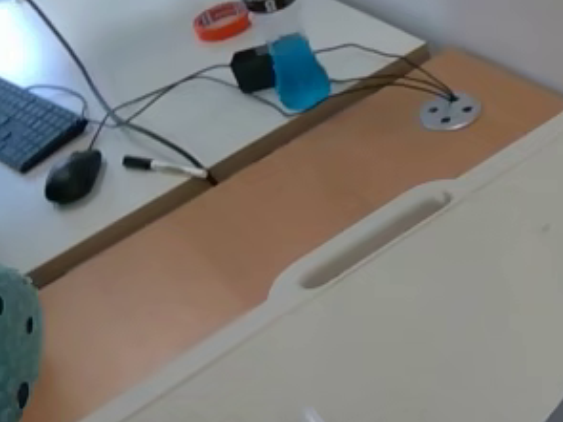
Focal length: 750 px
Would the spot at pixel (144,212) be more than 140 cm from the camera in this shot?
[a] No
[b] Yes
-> a
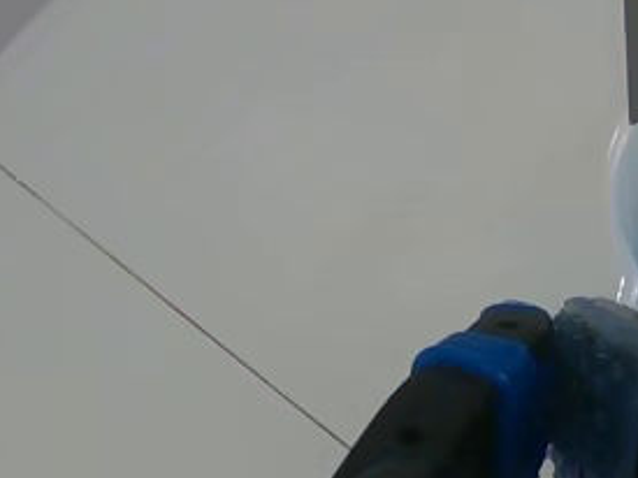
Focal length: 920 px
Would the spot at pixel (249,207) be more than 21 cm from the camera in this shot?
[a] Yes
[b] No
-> a
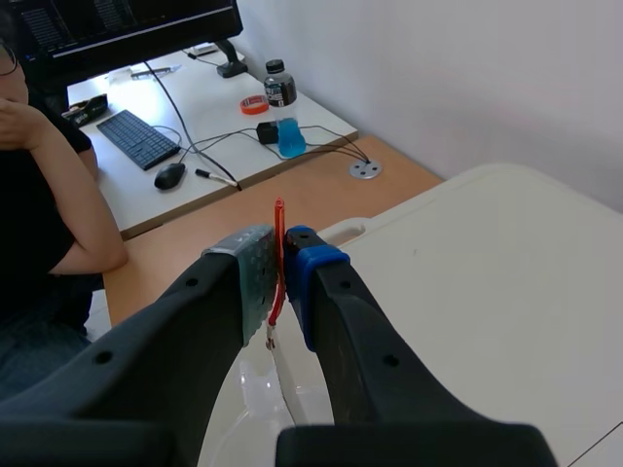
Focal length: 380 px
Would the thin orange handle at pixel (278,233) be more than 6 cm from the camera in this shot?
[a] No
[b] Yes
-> b
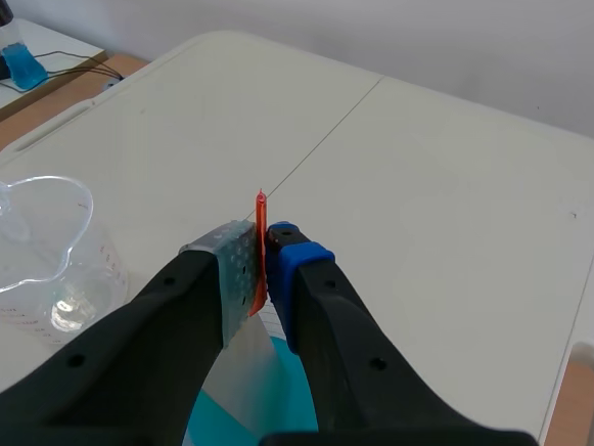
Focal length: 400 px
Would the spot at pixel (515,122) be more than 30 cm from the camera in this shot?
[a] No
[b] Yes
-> b
